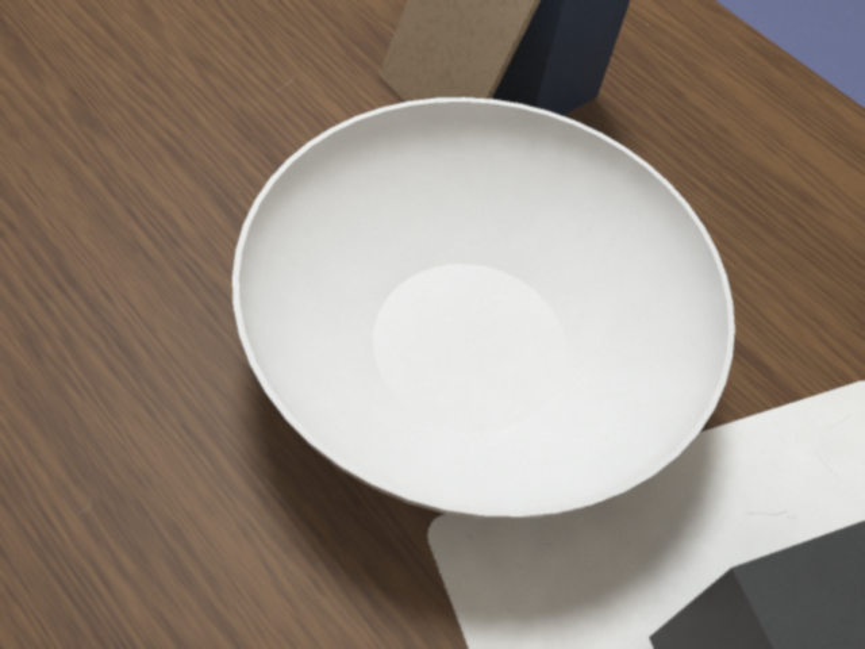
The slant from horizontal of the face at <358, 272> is 32 deg.
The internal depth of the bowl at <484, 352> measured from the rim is 5.2 cm.
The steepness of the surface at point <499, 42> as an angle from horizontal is 69 deg.
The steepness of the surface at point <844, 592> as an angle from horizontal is 0 deg.
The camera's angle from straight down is 33 deg.
